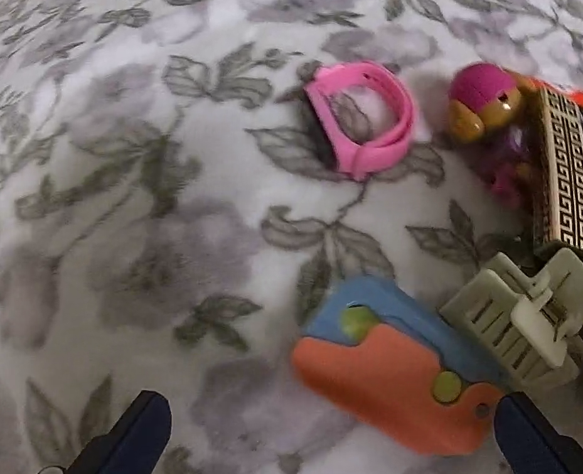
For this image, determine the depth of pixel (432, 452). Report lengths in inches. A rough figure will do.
It's roughly 4 inches from the lens.

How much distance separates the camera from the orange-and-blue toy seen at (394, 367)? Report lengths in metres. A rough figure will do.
It's 0.11 metres away.

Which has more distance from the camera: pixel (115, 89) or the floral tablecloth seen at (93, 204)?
Pixel (115, 89) lies farther out.

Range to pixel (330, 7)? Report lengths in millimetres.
I'd estimate 225 millimetres.

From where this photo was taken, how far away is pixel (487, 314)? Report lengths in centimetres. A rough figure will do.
It's 12 centimetres away.

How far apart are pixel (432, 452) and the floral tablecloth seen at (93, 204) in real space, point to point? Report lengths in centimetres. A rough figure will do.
Best guess: 18 centimetres.

